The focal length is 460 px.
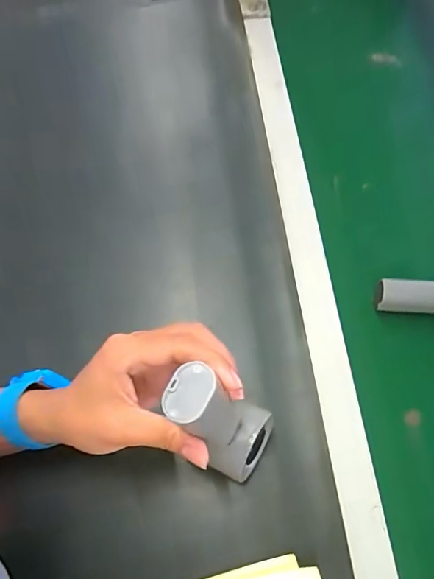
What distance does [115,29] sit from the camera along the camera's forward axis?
0.623 m

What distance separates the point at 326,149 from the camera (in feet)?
2.278

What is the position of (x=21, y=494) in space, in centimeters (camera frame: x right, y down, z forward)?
(-17.6, 18.8, 40.2)

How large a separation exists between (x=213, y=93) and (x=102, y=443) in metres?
0.410

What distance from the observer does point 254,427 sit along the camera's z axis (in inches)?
12.26

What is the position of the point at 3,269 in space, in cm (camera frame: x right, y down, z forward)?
(-22.0, -1.4, 50.3)

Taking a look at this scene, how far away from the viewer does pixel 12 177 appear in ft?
1.748

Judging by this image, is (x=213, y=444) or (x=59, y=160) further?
(x=59, y=160)

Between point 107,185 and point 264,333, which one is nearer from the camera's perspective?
point 264,333

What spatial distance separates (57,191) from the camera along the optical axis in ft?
1.755

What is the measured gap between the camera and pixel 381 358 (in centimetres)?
45.7

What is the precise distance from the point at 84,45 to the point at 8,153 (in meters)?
0.177

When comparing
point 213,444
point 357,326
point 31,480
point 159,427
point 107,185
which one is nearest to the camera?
point 159,427

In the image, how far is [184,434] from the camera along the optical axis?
25.5cm

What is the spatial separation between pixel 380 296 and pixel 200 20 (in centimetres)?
42.4

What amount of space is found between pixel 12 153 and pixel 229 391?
0.415 meters

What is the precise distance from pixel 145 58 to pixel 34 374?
42.6 centimetres

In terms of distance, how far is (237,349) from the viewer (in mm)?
445

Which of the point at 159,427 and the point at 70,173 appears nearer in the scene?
the point at 159,427

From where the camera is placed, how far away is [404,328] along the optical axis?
0.452 m

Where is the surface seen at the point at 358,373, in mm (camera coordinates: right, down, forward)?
(151, 91, 465)

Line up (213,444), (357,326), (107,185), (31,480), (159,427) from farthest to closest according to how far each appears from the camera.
1. (107,185)
2. (357,326)
3. (31,480)
4. (213,444)
5. (159,427)

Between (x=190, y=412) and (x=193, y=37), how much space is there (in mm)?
519
